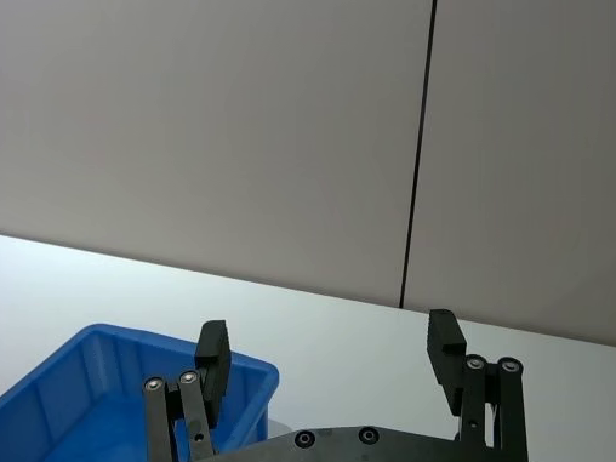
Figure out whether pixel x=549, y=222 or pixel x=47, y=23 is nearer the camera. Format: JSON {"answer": "pixel x=549, y=222"}
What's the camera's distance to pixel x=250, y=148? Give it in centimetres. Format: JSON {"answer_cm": 55.0}
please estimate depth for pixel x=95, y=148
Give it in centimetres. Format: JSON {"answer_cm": 61.7}
